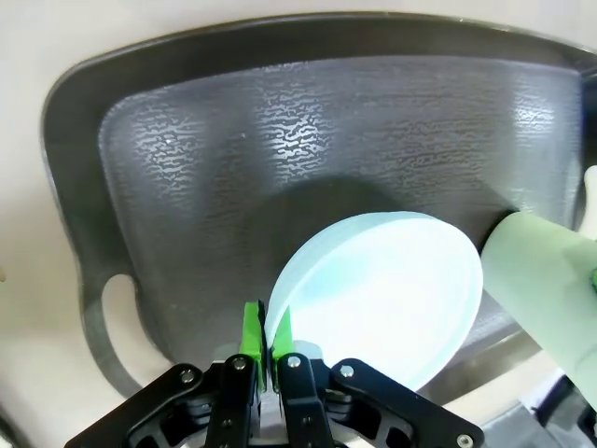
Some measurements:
* **the dark tray at (186, 168) depth estimate:** 15.6 cm
* **depth reading for the spot at (428, 191):** 19.0 cm
* **range the dark tray at (186, 168) to the light blue bowl at (382, 298):** 12.2 cm
* **depth of the light blue bowl at (382, 298):** 17.5 cm
* **depth of the spot at (271, 156):** 16.3 cm
* **more remote of the spot at (469, 365) and the spot at (212, 135):** the spot at (469, 365)
